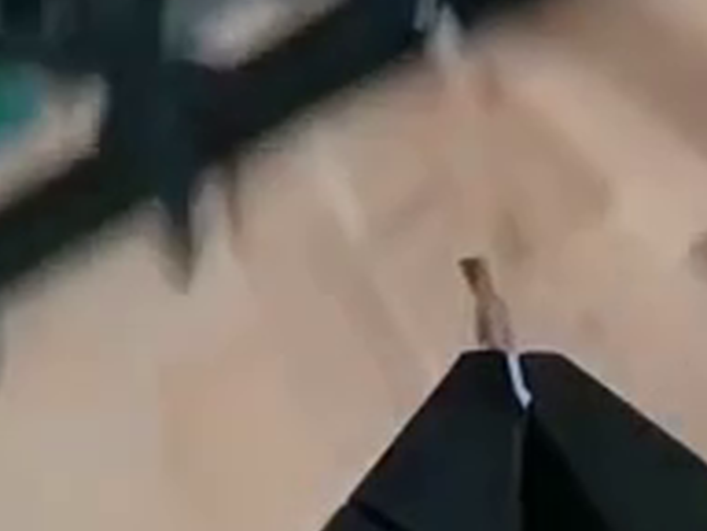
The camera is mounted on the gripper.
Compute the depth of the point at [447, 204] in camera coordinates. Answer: 445mm
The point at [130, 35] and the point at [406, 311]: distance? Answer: 231mm
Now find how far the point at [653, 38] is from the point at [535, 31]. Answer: 66mm
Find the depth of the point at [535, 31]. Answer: 516mm
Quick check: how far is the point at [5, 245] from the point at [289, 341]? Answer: 201mm
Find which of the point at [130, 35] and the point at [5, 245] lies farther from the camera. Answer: The point at [5, 245]
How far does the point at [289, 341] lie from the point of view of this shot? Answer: 429mm
